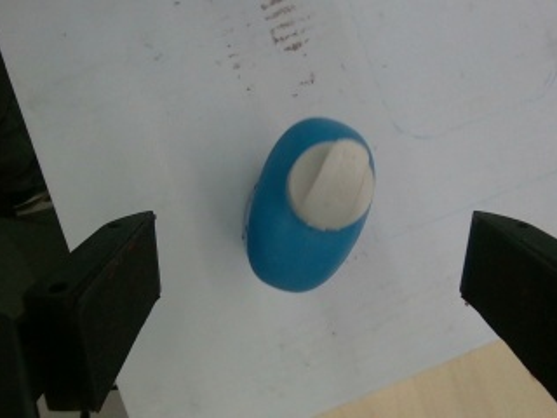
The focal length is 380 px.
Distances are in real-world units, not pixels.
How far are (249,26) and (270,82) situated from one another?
5.3cm

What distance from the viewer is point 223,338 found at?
1.064 feet

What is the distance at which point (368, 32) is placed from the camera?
1.134 ft

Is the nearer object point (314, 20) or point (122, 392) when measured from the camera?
point (122, 392)

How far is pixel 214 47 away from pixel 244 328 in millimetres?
246

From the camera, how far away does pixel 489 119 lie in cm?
35.5

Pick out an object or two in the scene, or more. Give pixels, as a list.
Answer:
- bottle [308,206]

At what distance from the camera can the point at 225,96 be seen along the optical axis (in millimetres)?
330

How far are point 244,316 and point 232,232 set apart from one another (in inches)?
2.87

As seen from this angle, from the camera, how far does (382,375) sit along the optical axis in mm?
337

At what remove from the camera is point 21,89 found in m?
0.31

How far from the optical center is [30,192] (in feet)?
2.31

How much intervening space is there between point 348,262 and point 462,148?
0.490 ft

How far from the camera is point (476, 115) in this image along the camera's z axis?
13.93 inches

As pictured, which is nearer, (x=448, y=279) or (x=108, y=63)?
(x=108, y=63)

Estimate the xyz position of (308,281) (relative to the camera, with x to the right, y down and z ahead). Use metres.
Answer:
(0.015, 0.035, 0.184)

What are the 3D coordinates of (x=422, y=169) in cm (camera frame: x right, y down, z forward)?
(13.1, -3.6, 34.6)
